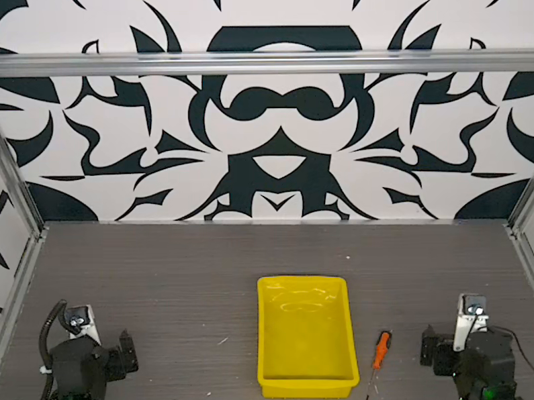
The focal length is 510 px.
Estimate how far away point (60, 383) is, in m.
0.723
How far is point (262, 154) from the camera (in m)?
1.135
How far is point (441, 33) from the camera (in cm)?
93.5
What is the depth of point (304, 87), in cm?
101.6
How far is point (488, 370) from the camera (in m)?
0.685
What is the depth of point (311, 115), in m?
1.068
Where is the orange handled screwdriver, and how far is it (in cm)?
(383, 343), 100.1 cm
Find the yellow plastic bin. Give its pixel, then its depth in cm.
(305, 334), 104.5 cm
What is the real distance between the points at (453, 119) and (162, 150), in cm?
62.6
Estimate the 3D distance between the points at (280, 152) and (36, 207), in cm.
60.8
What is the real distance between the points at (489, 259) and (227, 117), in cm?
68.8
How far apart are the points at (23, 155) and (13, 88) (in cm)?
16.4
